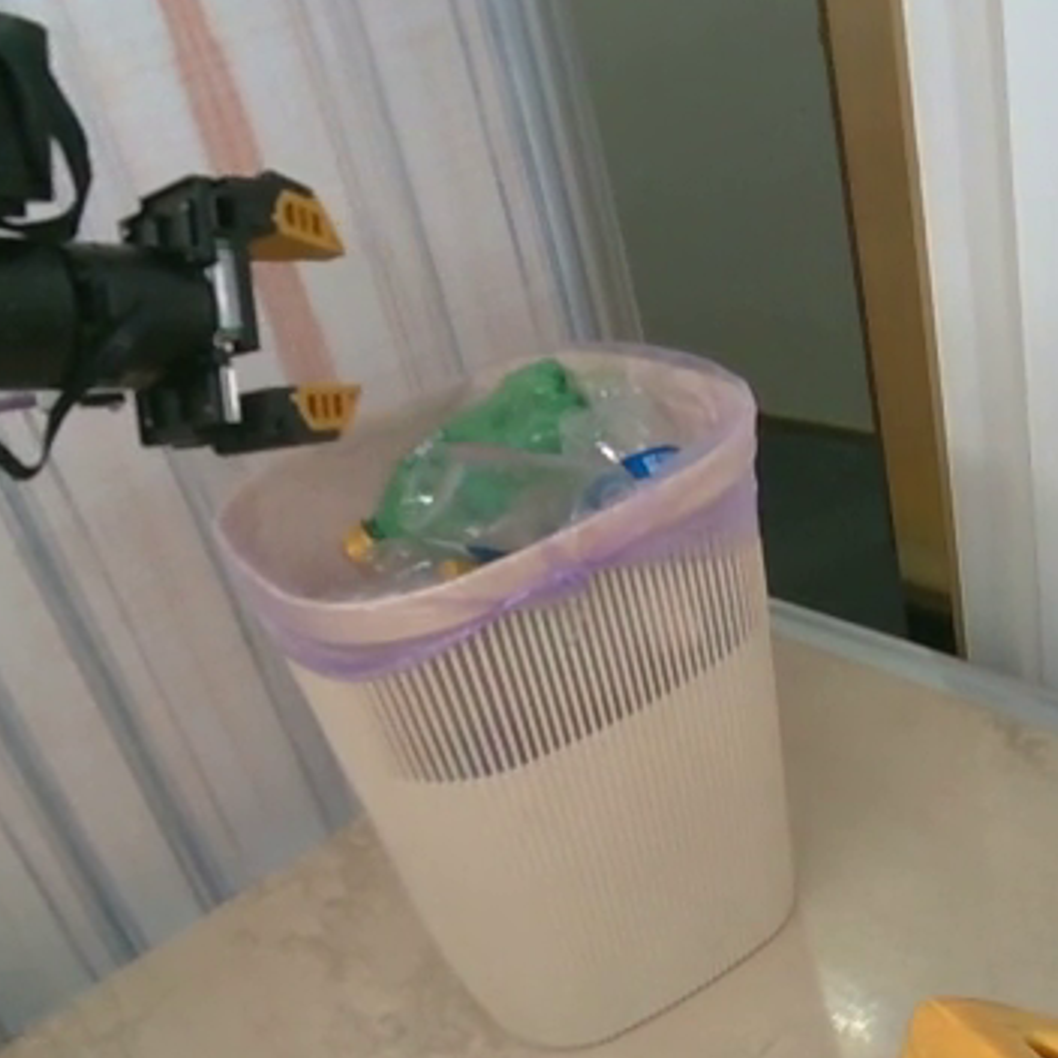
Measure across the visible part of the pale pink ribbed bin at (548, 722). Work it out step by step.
Actual size ≈ 22.5 cm
Opposite edges: (361, 795), (762, 576)
Size in the image = √((762 - 361)² + (795 - 576)²) = 457 px
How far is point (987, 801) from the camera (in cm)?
70.6
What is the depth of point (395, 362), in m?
0.88
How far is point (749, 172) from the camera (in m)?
2.62
